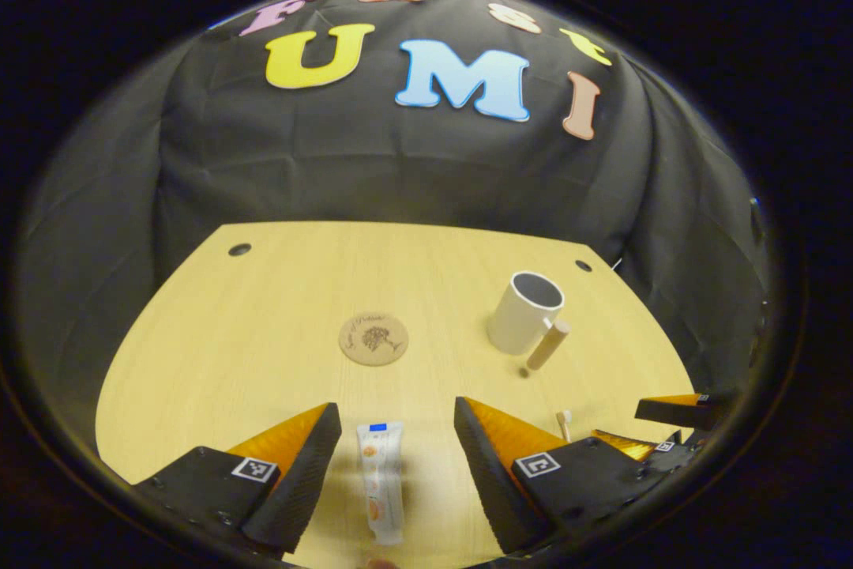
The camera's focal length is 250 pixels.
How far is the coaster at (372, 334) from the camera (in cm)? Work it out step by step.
Physical size ~ 9.1 cm
Opposite edges: (339, 339), (407, 339)
Size in pixels = 407 - 339 = 68 px
Depth = focal length * physical size / size in pixels = 250 * 9.1 / 68 = 33.5 cm
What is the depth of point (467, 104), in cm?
54.5
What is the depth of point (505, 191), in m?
0.734
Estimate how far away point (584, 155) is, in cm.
58.7
